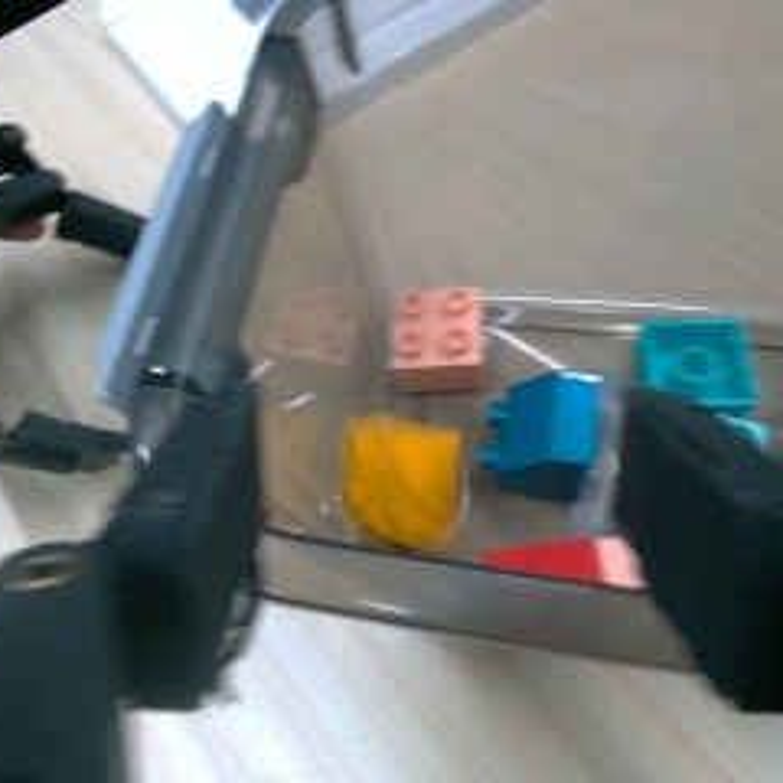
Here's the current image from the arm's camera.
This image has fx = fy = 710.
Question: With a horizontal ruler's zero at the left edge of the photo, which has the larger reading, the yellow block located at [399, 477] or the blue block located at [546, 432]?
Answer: the blue block

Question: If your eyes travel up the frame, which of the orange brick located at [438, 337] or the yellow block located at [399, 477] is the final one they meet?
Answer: the orange brick

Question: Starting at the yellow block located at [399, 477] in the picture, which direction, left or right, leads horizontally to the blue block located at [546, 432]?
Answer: right

